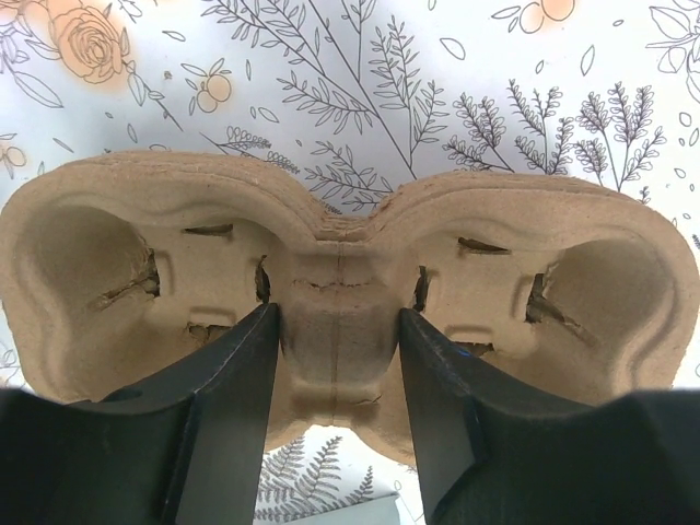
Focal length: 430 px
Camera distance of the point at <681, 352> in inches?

5.1 inches

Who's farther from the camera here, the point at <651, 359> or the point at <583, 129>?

the point at <583, 129>

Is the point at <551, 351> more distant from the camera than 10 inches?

no

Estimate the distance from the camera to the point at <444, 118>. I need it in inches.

6.8 inches

